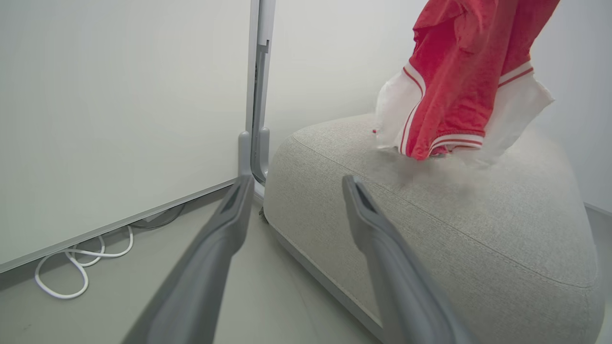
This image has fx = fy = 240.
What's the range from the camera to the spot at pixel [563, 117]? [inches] around 36.9 inches
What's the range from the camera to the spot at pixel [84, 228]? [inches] around 19.4 inches
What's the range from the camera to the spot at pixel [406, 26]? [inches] around 43.5 inches
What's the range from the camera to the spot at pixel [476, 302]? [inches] around 10.5 inches
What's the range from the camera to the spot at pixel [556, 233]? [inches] around 11.2 inches
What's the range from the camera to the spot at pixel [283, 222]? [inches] around 20.2 inches
